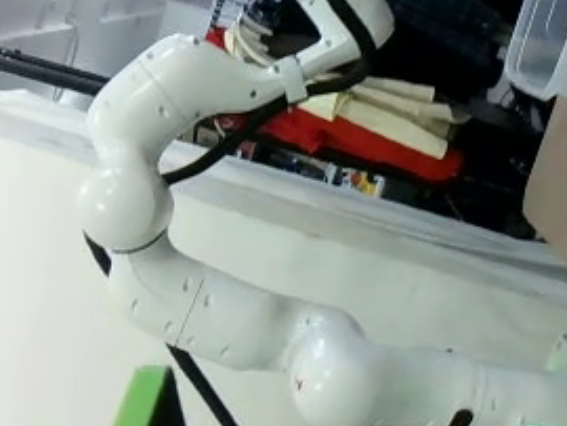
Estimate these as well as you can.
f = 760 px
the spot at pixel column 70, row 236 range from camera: 2.05 m.
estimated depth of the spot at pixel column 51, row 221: 2.04 m.
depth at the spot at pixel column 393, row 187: 2.59 m.
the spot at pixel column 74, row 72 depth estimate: 2.30 m.
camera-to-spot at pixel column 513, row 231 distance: 2.59 m.
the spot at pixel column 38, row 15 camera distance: 3.79 m.
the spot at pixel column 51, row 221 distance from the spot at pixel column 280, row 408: 0.82 m.
